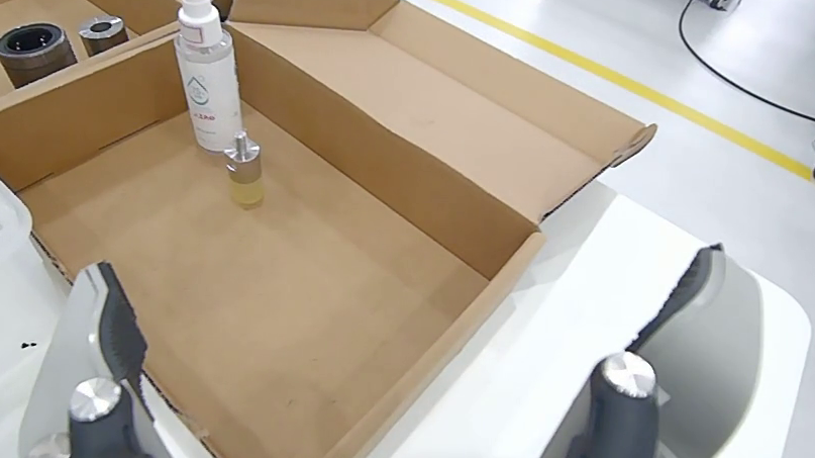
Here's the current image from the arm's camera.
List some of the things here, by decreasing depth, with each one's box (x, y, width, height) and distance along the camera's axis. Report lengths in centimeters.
small metal cylinder: [79, 14, 49, 43]; 40.9 cm
small metal cylinder: [224, 130, 39, 54]; 33.8 cm

